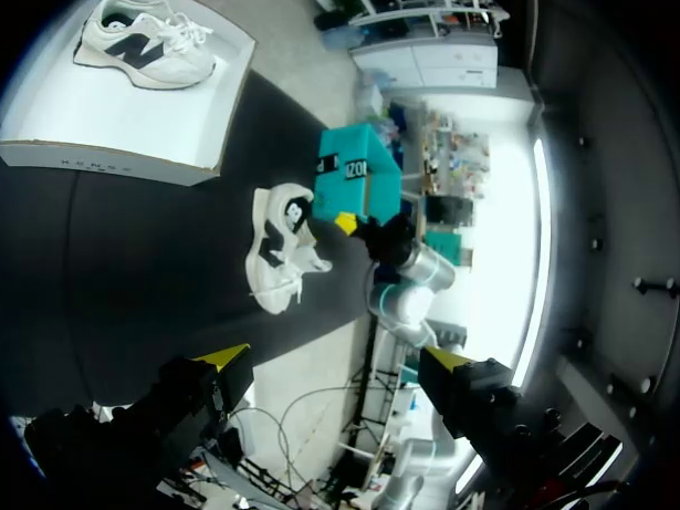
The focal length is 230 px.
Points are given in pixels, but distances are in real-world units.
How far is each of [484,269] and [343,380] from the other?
7.968ft

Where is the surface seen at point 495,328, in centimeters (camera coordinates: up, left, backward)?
(-99.6, -216.7, -259.9)

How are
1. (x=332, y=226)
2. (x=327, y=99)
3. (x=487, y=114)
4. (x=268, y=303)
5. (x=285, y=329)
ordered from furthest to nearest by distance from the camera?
(x=487, y=114) → (x=327, y=99) → (x=332, y=226) → (x=285, y=329) → (x=268, y=303)

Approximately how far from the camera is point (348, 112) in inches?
93.12

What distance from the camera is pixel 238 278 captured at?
455 millimetres

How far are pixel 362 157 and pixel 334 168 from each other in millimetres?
88

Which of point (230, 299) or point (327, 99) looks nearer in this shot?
point (230, 299)

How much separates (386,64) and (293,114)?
2806 millimetres

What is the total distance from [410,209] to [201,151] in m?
2.86

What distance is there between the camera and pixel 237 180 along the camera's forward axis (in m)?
0.43

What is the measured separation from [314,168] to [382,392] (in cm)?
366.2

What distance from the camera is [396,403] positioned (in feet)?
9.09

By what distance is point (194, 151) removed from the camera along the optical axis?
325 mm

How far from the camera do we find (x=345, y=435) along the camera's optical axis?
3177 millimetres

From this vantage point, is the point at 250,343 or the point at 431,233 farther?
the point at 431,233

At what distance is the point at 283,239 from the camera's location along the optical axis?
0.45 metres

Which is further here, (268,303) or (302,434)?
(302,434)

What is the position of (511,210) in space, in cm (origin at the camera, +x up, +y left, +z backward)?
(64.5, -243.3, -262.5)

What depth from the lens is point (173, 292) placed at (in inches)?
12.68

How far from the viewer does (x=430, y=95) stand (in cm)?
263.4

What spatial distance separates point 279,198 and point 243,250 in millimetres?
132

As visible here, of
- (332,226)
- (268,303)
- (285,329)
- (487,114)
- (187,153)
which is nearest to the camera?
(187,153)

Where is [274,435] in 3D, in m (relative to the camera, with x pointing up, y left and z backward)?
(-1.663, 0.604, -1.622)
